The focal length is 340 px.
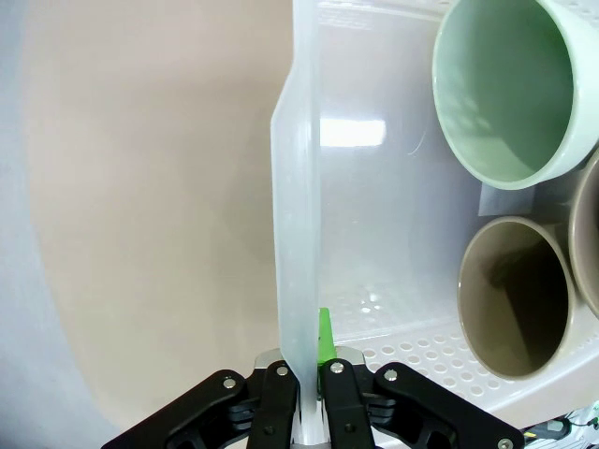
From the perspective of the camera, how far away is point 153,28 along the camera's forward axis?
0.577 ft

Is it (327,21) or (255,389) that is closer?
(255,389)

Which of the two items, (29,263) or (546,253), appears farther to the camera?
(29,263)

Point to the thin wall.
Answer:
(298, 214)

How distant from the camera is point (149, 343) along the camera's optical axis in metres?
0.254

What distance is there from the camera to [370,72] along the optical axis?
0.165 metres

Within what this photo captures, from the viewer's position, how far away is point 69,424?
1.023 ft

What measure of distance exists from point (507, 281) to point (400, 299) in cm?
6.8

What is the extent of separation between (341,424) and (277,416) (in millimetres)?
17

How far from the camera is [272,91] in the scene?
0.620 feet

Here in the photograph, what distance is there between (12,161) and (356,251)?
0.281 metres

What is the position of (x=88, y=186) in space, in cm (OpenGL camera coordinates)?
(-15.3, 3.1, -21.2)

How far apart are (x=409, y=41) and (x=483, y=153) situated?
0.079m

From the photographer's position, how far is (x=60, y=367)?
10.85 inches

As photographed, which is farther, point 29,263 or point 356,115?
point 29,263

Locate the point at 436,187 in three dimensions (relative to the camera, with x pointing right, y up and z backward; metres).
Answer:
(0.080, 0.024, -0.185)

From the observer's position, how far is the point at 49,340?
0.866 ft

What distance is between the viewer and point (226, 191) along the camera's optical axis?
0.212 m
